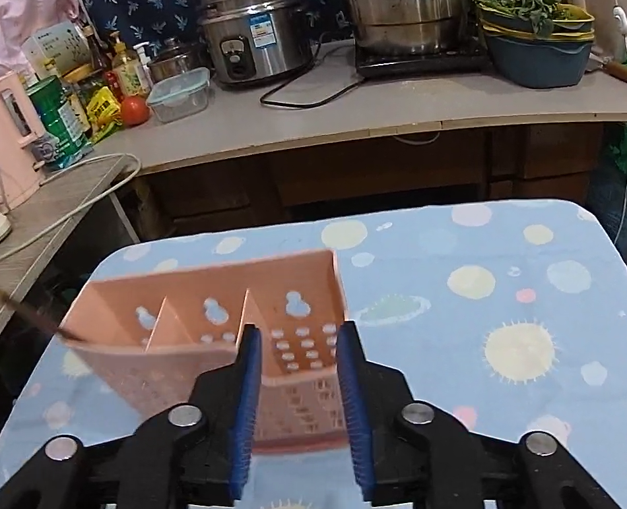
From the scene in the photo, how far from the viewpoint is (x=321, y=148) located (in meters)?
0.74

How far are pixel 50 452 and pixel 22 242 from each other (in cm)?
62.4

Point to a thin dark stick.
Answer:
(30, 312)

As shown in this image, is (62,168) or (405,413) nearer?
(405,413)

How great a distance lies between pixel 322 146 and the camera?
733 mm

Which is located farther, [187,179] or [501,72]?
[187,179]

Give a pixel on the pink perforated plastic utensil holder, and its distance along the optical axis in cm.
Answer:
[189,320], 28.7 cm

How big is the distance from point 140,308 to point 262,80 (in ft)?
2.43

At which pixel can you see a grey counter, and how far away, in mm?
(360,117), 658 mm

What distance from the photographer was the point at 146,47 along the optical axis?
1062 millimetres

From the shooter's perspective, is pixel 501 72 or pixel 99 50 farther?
pixel 99 50

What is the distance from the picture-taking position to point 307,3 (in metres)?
1.01

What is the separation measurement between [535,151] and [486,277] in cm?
48.9

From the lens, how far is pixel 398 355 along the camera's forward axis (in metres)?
0.34

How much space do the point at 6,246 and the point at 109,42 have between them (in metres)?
0.79

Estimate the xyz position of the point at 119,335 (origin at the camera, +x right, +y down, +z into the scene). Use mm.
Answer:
(-151, 65, 292)

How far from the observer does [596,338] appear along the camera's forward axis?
292 millimetres

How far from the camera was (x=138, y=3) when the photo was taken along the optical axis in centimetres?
101.4

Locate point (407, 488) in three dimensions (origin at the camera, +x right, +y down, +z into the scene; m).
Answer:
(0.018, 0.044, 0.067)

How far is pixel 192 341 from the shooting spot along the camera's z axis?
29.9cm
